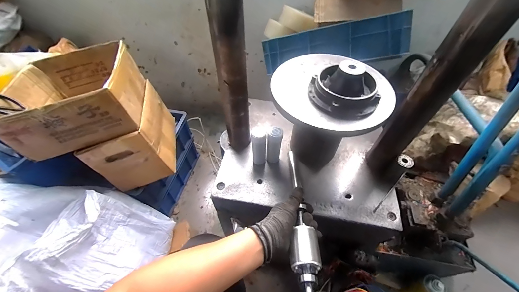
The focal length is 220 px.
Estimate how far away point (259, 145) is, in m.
0.556
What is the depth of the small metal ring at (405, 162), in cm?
52.9
